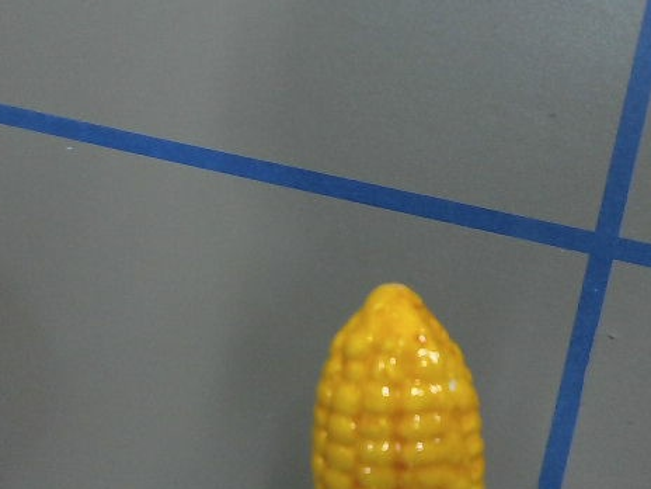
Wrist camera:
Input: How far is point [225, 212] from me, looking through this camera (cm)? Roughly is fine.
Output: 32 cm
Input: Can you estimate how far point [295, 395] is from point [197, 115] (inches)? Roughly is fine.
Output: 6 in
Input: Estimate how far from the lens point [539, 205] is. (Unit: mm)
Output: 290 mm
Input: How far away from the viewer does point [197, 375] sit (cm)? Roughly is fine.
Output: 32 cm
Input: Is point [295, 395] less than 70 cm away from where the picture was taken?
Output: yes
